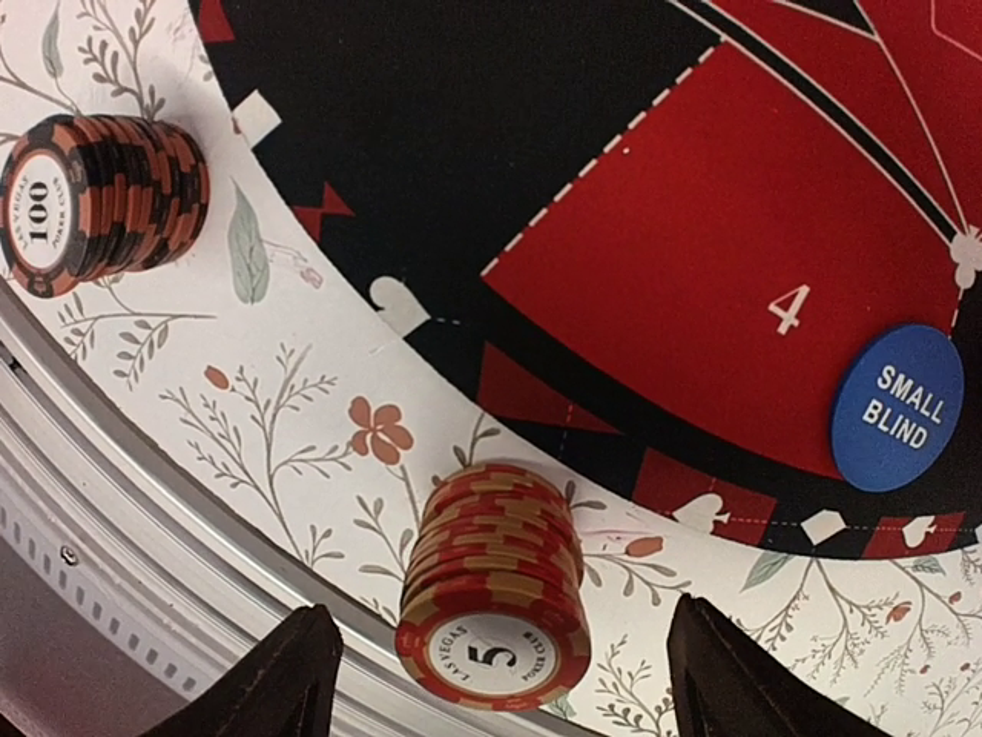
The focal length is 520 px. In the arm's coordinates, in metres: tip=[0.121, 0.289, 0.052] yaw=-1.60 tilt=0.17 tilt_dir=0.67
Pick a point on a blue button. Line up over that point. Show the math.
Blue button: at (898, 406)
Going straight down, the gripper lands at: (500, 633)
Offset right in the picture ≈ 0.103 m
Offset up in the picture ≈ 0.032 m
Picture right, in the arm's axes = (cos(yaw), sin(yaw)) = (cos(-1.60), sin(-1.60)) = (-0.029, -1.000)
Picture up, in the arm's axes = (-sin(yaw), cos(yaw)) = (1.000, -0.029)
Move = offset right × picture right + offset up × picture up = 0.103 × (-0.029, -1.000) + 0.032 × (1.000, -0.029) = (0.029, -0.104) m
Target = tip + move = (0.121, 0.289) + (0.029, -0.104) = (0.150, 0.185) m
Length of the move = √(0.029² + (-0.104)²) = 0.108 m
Lined up to begin with (within 0.02 m)? 0.108 ≥ 0.02, so no
